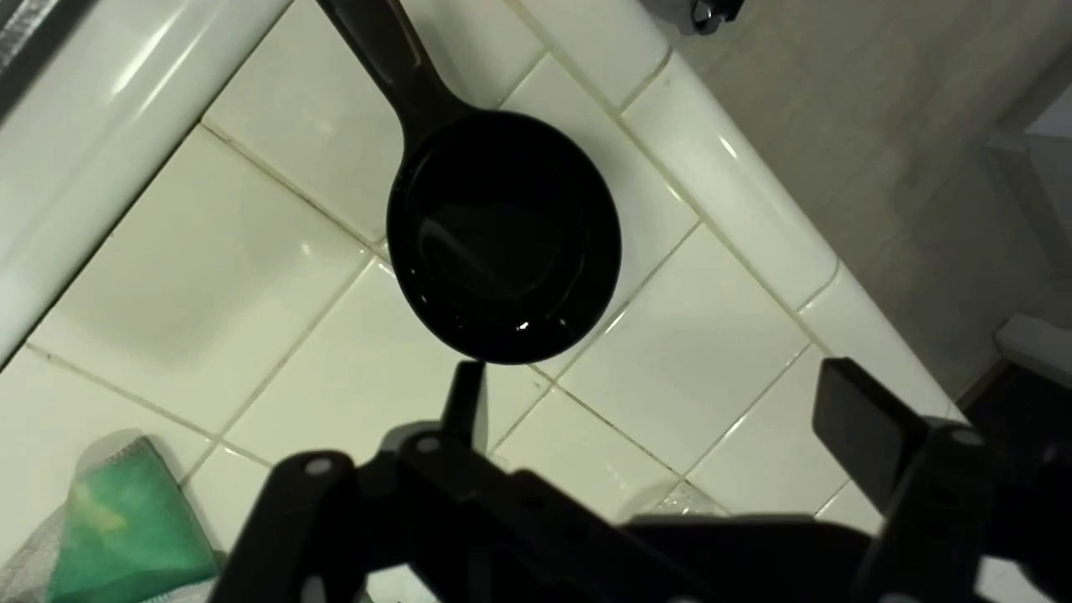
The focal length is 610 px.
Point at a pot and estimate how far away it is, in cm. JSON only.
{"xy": [502, 238], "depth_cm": 25.8}
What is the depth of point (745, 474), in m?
0.381
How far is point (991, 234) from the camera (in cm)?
161.4
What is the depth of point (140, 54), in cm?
22.1
